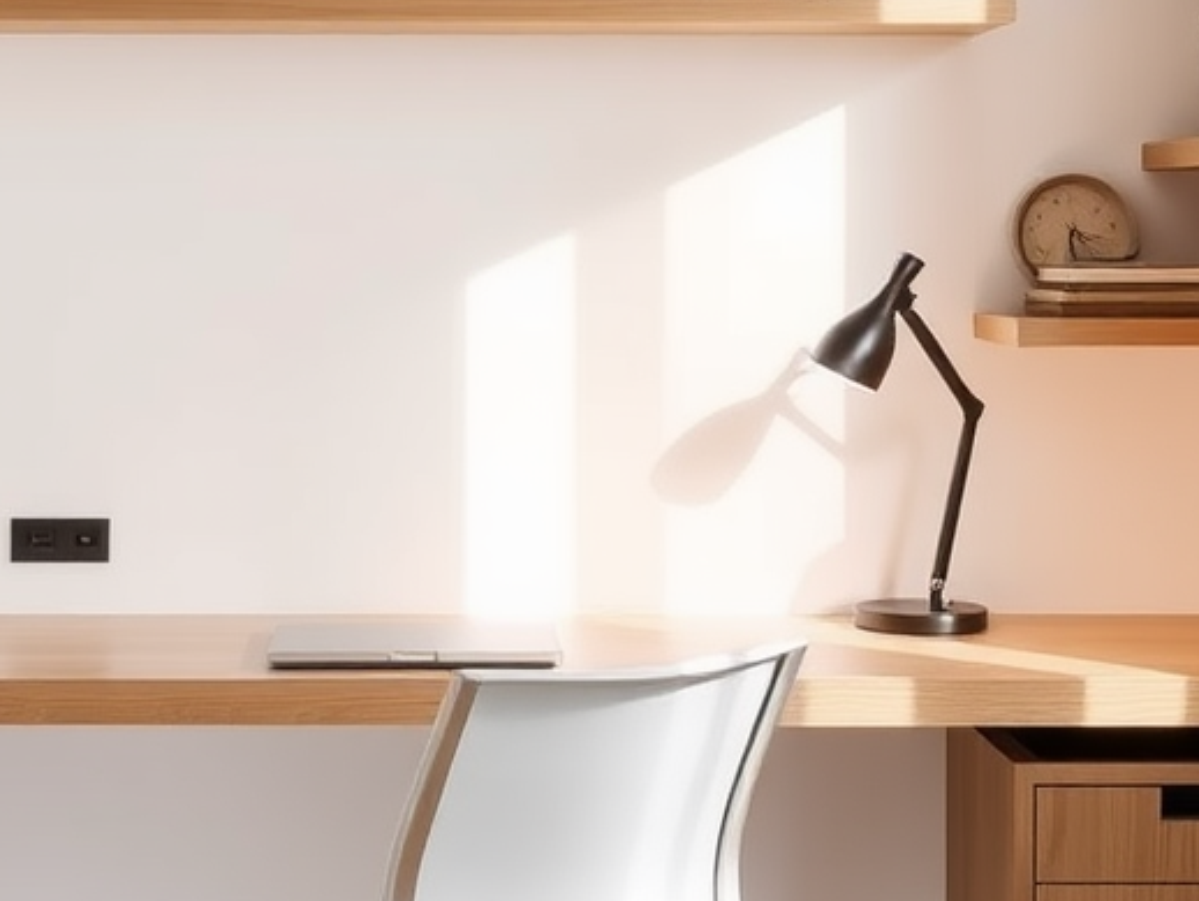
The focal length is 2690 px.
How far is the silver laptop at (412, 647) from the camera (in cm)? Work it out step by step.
Edges: (265, 649), (560, 651)
Actual size ≈ 34.2 cm
Apparent size = √((560 - 265)² + (651 - 649)²) = 295 px
Distance from the camera = focal length × actual size / apparent size = 2690 × 34.2 / 295 = 311.9 cm
